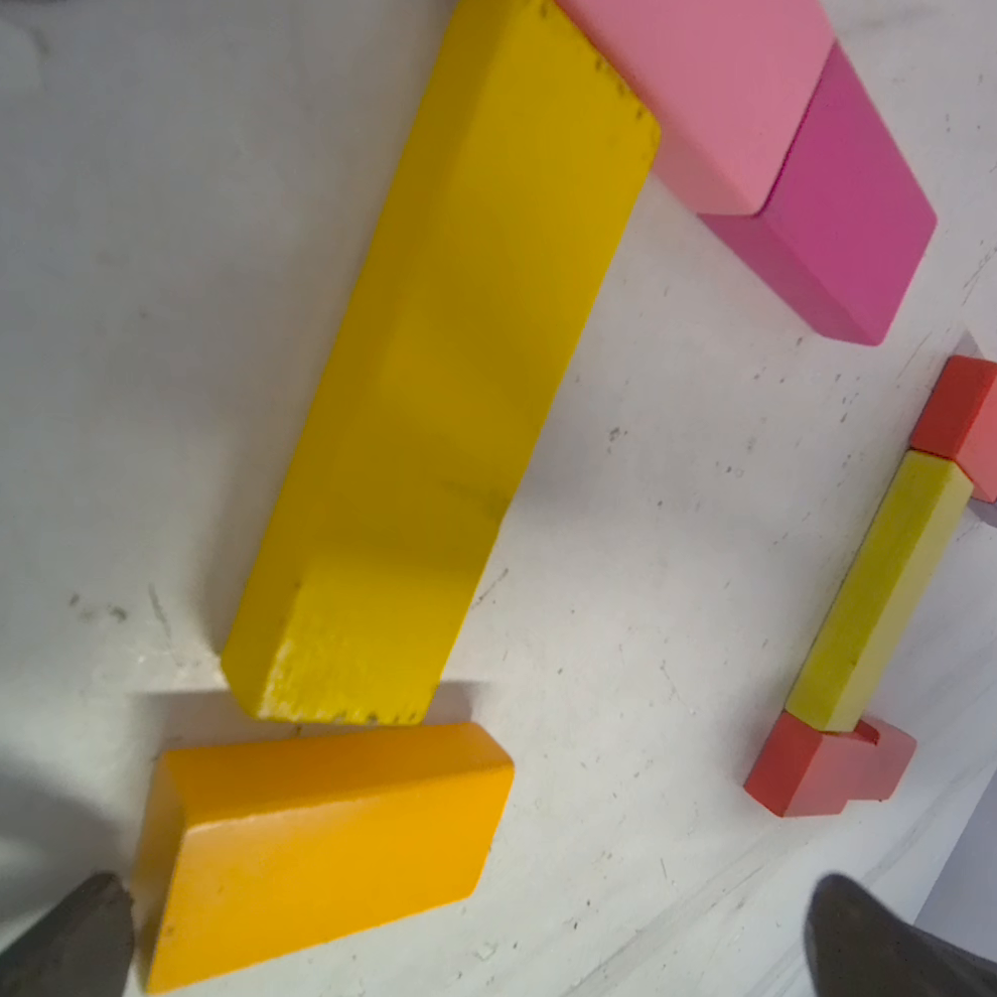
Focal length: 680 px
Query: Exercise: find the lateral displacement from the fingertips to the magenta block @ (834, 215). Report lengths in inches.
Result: Maybe 2.6 inches to the right.
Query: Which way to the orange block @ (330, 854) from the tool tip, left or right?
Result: Hmm, left.
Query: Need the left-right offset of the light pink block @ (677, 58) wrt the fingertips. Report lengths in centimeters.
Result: 2.7 centimeters to the right to line up with the light pink block @ (677, 58).
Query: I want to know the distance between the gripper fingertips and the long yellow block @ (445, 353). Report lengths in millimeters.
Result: Close to 72 millimeters.
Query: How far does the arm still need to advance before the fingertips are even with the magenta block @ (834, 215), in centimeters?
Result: Close to 7.3 centimeters.
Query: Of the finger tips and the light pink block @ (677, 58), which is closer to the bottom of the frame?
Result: The finger tips are nearer the bottom of the frame than the light pink block @ (677, 58).
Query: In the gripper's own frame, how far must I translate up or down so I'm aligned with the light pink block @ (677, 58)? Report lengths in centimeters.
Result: In the tool frame, the vertical correction needed to align with the light pink block @ (677, 58) is 10.0 centimeters up.
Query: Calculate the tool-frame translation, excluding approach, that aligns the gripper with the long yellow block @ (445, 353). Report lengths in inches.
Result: The in-plane displacement from the gripper axis to the long yellow block @ (445, 353) amounts to 0.2 inches to the left and 2.7 inches up.
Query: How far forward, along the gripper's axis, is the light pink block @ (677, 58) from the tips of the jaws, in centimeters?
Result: Roughly 4.6 centimeters.
